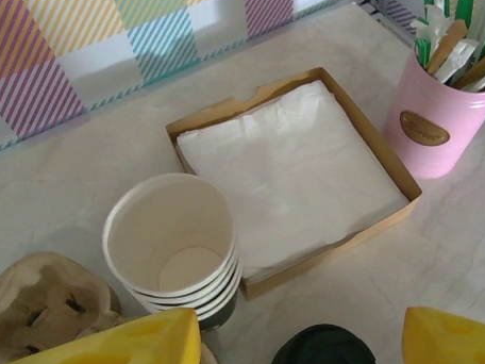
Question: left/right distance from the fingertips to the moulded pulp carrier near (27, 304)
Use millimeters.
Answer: 243 mm to the left

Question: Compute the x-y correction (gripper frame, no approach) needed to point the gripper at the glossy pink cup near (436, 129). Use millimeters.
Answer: 148 mm to the right / 80 mm down

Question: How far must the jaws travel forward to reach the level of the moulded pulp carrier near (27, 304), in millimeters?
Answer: roughly 215 mm

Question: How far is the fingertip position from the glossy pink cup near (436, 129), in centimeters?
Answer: roughly 38.6 cm

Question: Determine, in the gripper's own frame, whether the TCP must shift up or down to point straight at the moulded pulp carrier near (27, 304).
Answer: down

